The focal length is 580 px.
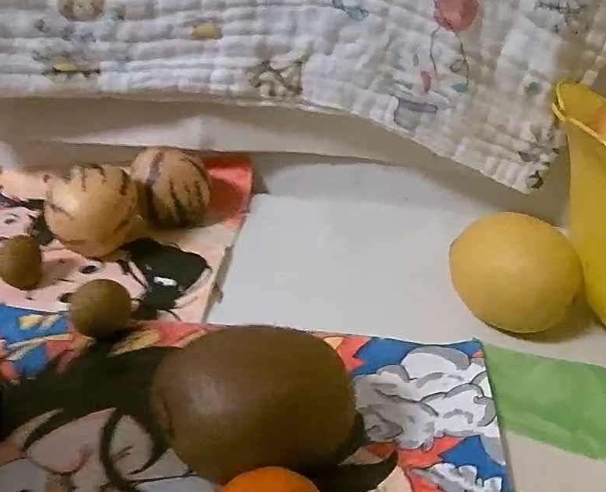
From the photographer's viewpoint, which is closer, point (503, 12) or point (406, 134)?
point (503, 12)

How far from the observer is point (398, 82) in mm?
317

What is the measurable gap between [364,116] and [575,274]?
0.150 meters

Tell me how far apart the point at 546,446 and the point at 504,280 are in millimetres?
78

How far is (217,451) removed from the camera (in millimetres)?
159

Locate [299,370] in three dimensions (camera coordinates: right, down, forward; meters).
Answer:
(-0.001, 0.037, 0.169)

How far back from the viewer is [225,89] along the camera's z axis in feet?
1.092

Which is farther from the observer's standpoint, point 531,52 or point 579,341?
point 531,52

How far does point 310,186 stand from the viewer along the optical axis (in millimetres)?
380

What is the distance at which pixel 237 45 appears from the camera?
1.051 feet

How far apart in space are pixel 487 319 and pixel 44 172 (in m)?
0.321

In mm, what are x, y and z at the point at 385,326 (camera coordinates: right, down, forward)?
(38, 36, 261)

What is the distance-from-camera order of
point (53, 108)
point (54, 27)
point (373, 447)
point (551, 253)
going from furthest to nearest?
point (53, 108), point (54, 27), point (551, 253), point (373, 447)

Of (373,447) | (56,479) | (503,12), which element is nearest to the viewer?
(56,479)

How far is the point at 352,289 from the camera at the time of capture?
0.947 ft

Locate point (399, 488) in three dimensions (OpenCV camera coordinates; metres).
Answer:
(0.033, 0.079, 0.178)

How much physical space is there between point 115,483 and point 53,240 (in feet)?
0.658

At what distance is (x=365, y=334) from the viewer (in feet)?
0.837

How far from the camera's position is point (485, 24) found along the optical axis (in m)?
0.293

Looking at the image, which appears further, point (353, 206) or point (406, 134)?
point (353, 206)

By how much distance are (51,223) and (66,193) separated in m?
0.019

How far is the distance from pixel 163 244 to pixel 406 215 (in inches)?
5.90

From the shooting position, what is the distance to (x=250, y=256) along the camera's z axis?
0.315m
